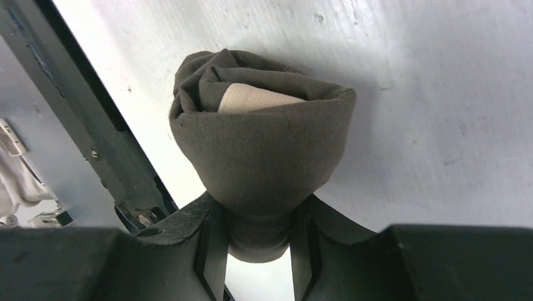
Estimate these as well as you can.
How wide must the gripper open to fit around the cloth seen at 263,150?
5.5 centimetres.
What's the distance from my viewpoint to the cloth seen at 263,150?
8.3 centimetres.
